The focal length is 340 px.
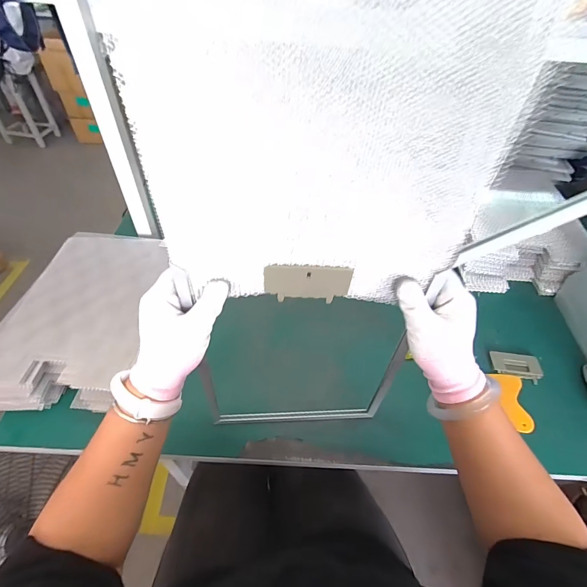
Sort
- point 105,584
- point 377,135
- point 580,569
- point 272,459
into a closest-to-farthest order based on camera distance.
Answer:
point 580,569 → point 105,584 → point 272,459 → point 377,135

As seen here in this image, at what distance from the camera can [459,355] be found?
0.344m

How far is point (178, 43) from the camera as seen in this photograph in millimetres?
609

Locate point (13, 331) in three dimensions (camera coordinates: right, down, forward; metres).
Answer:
(-0.449, 0.061, 0.550)

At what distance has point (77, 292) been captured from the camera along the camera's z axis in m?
0.615

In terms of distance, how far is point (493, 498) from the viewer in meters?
0.342

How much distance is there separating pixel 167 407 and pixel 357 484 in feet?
1.458

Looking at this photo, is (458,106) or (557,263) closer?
(458,106)

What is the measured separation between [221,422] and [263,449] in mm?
77

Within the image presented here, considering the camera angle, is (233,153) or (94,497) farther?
(233,153)

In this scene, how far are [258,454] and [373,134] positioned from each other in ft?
2.089

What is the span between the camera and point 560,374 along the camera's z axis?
2.029 feet

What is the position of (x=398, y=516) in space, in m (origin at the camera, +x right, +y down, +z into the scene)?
(0.343, 0.728, 1.122)

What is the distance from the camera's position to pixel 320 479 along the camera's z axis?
25.36 inches

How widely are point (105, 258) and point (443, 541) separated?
1204mm

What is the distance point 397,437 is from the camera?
54.0cm

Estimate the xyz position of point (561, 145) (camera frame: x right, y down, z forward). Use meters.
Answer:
(0.784, -0.432, 1.005)

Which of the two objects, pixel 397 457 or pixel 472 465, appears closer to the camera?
pixel 472 465

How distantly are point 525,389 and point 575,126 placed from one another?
0.818 m

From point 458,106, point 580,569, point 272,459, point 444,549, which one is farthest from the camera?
point 444,549

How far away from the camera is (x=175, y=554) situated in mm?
583

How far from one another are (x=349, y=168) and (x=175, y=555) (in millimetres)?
812

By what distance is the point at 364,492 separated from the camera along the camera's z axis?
62.8 centimetres
